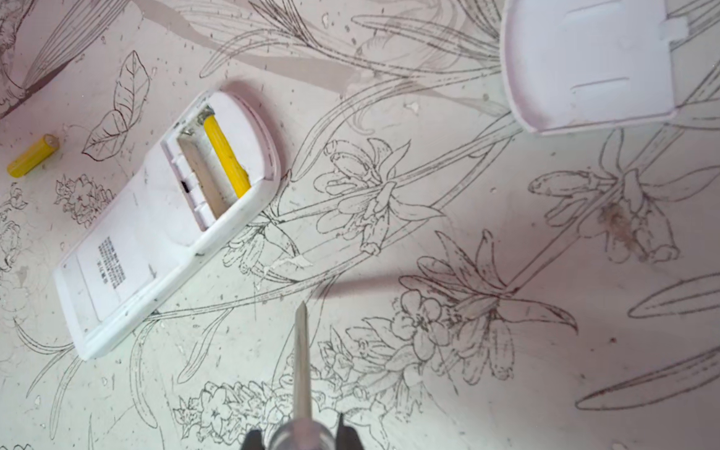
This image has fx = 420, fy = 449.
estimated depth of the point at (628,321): 13.4cm
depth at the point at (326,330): 16.7cm
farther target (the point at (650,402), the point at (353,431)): The point at (650,402)
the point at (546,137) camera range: 14.5cm
